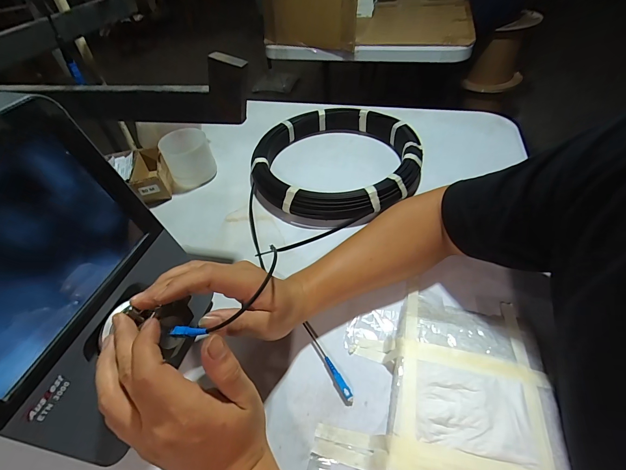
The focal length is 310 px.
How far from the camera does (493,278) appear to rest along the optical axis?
401 mm

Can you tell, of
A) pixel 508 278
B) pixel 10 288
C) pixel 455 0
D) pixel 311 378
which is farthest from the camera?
pixel 455 0

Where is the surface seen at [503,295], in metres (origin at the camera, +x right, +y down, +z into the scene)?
(0.234, 0.074, 0.382)

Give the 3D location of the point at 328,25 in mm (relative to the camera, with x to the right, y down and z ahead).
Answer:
(52, -713, 1058)

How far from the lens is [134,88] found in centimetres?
36.2

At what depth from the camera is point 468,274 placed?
1.346ft

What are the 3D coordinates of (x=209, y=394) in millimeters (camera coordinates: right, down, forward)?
(-76, 117, 228)

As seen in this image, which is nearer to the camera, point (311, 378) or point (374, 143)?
point (311, 378)

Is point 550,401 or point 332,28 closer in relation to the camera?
point 550,401

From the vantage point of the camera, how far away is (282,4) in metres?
0.988

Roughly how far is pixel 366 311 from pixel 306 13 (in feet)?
3.358

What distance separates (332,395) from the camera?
0.323 meters

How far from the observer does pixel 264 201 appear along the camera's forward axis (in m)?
0.525

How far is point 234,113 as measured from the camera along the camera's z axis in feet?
1.170

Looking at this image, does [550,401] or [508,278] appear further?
[508,278]

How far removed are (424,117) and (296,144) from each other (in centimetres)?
29.3

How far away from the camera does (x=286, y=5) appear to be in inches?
38.91

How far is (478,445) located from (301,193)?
1.192 feet

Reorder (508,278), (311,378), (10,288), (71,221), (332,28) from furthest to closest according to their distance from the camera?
1. (332,28)
2. (508,278)
3. (311,378)
4. (71,221)
5. (10,288)

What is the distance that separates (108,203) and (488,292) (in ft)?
1.417

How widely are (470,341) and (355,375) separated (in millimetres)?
125

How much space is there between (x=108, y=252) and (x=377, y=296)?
0.298 meters

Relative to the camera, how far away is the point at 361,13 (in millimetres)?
1275
